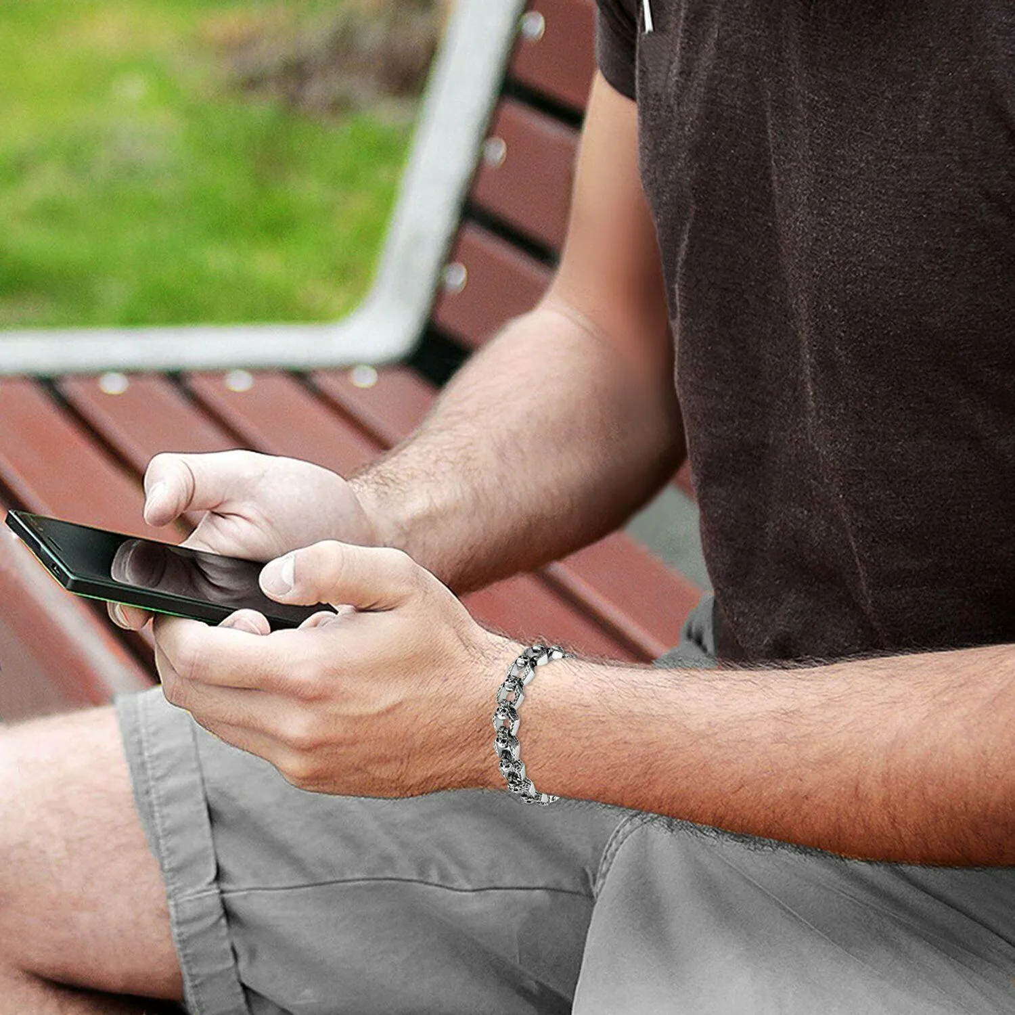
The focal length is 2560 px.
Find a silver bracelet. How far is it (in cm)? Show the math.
Location: (511, 722)
Opposite edges: (517, 797), (526, 649)
Size in pixels = √((526 - 517)² + (797 - 649)²) = 148 px
Physical size ≈ 6.2 cm
Distance from the camera = focal length × physical size / size in pixels = 2560 × 6.2 / 148 = 107.2 cm
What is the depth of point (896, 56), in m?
1.070
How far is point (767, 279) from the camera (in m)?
1.163
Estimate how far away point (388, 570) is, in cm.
103.2
